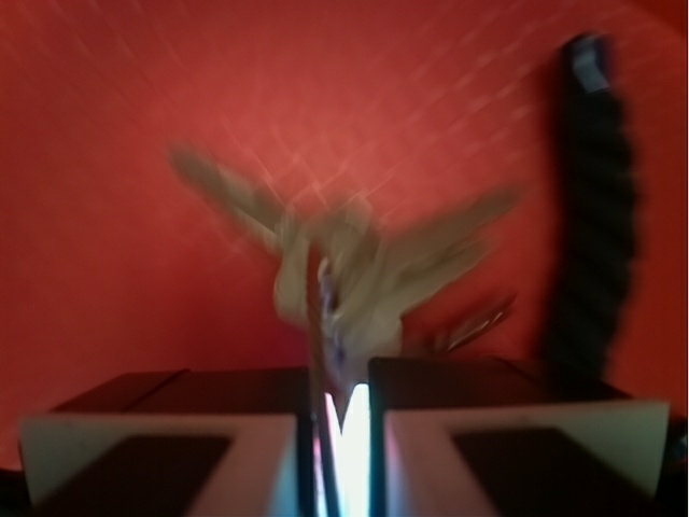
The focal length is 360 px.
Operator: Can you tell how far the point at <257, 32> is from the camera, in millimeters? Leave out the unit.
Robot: 83
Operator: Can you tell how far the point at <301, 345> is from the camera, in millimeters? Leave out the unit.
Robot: 89
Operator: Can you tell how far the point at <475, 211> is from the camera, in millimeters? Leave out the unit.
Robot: 90
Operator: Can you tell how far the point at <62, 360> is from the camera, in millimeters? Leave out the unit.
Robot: 87
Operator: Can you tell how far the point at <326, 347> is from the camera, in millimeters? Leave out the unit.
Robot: 87
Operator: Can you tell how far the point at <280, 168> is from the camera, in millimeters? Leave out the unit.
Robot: 86
